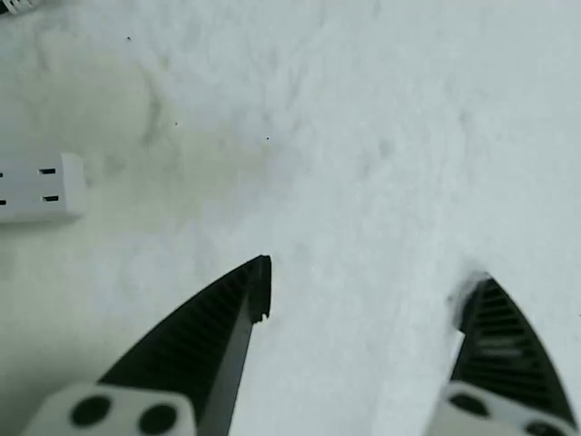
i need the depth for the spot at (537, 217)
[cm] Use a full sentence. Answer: The range from the camera to the spot at (537, 217) is 22.6 cm.
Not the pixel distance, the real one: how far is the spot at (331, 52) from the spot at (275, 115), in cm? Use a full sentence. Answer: The spot at (331, 52) and the spot at (275, 115) sit about 4.4 cm from each other.
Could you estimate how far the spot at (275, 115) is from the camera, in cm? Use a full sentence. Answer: In camera coordinates, the spot at (275, 115) has a depth of 21.2 cm.
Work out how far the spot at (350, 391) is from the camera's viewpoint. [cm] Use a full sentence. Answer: The distance between the lens and the spot at (350, 391) is 21.6 cm.
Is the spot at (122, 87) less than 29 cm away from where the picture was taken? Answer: Yes.
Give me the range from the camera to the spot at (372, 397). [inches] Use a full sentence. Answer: The spot at (372, 397) has a depth from the camera of 8.5 in.
